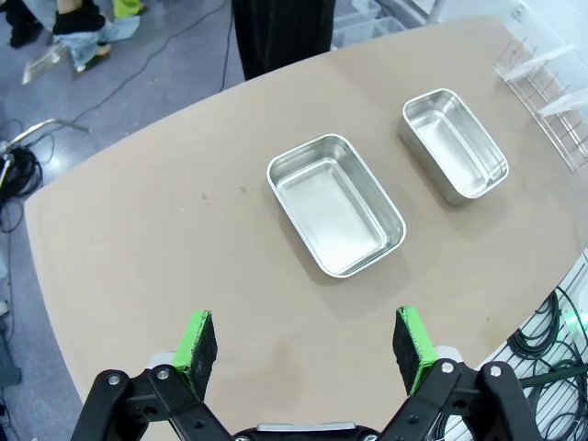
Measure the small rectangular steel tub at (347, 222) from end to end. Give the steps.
Real size ≈ 18.9 cm
Opposite edges: (300, 145), (373, 262)
Apparent size = √((373 − 300)² + (262 − 145)²) = 138 px
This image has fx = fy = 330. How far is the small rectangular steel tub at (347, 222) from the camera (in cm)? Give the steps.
Distance = focal length × real size / apparent size = 330 × 18.9 / 138 = 45.2 cm
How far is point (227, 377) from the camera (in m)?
0.40
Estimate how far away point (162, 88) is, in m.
1.55
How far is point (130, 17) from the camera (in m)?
1.67
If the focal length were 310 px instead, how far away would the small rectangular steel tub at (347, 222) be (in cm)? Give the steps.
Distance = focal length × real size / apparent size = 310 × 18.9 / 138 = 42.5 cm
